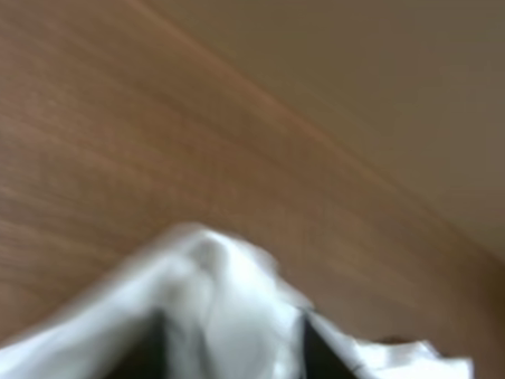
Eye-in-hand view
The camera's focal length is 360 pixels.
Say whether the arm needs to shift left or right to align with the cloth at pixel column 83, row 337.
A. left B. right
A
gripper pushed 4.2 centimetres where it points... still short of the cloth?
A. Yes B. No
A
in gripper-cam coordinates, is the cloth an up move or a down move?
A. down B. up
A
